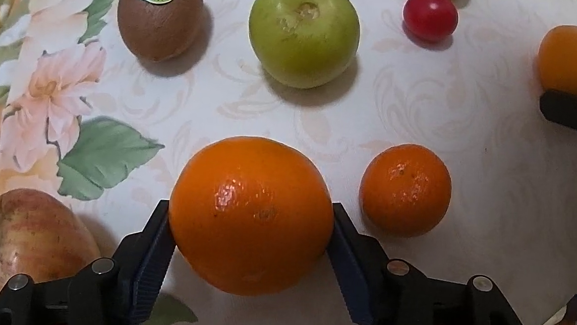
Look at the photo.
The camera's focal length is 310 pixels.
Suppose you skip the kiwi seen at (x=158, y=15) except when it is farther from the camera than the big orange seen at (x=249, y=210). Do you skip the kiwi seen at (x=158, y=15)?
no
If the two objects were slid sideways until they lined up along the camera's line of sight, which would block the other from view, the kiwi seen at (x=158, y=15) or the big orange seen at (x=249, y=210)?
the big orange
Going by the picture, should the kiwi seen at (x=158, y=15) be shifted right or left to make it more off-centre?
left
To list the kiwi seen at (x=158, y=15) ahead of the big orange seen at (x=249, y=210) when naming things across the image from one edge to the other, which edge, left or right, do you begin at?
left
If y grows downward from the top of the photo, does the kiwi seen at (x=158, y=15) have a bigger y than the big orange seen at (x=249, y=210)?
no
